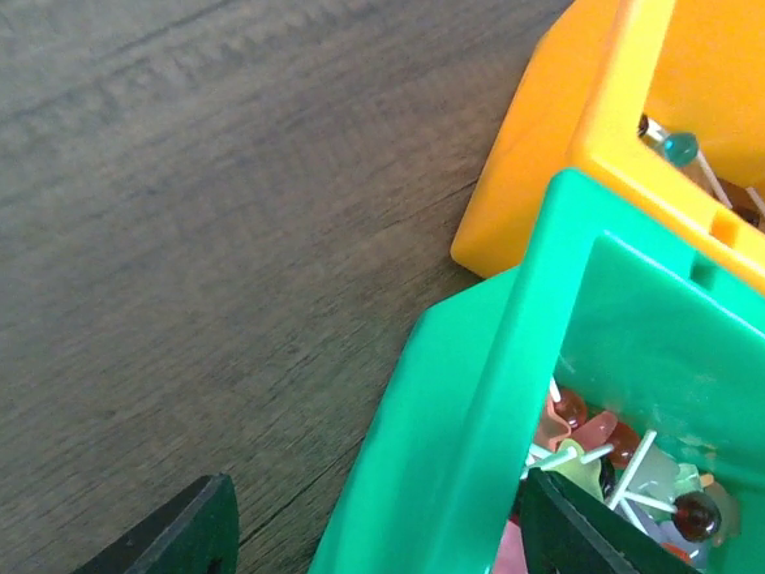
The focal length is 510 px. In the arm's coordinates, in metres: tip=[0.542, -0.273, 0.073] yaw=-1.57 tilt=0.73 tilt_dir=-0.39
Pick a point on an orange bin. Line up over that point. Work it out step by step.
Orange bin: pixel (699, 64)
Going straight down, the gripper lands at: (381, 503)
Gap right in the picture ≈ 0.119 m
Gap up in the picture ≈ 0.134 m
Picture right, in the arm's axes = (cos(yaw), sin(yaw)) = (cos(-1.57), sin(-1.57)) = (0.001, -1.000)
Picture up, in the arm's axes = (-sin(yaw), cos(yaw)) = (1.000, 0.001)
Move = gap right · picture right + gap up · picture up = 0.119 · (0.001, -1.000) + 0.134 · (1.000, 0.001) = (0.134, -0.119) m
Target = tip + move = (0.542, -0.273) + (0.134, -0.119) = (0.676, -0.392) m
Length of the move = √(0.134² + (-0.119)²) = 0.179 m
Already lined up (within 0.02 m)? 0.179 ≥ 0.02, so no
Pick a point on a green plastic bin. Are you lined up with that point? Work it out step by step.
Green plastic bin: pixel (611, 305)
Going straight down, the gripper lands at: (381, 503)
Gap right in the picture ≈ 0.052 m
Gap up in the picture ≈ 0.040 m
Picture right, in the arm's axes = (cos(yaw), sin(yaw)) = (cos(-1.57), sin(-1.57)) = (0.001, -1.000)
Picture up, in the arm's axes = (-sin(yaw), cos(yaw)) = (1.000, 0.001)
Move = gap right · picture right + gap up · picture up = 0.052 · (0.001, -1.000) + 0.040 · (1.000, 0.001) = (0.040, -0.052) m
Target = tip + move = (0.542, -0.273) + (0.040, -0.052) = (0.582, -0.325) m
Length of the move = √(0.040² + (-0.052)²) = 0.066 m
Lined up (within 0.02 m)? 0.066 ≥ 0.02, so no
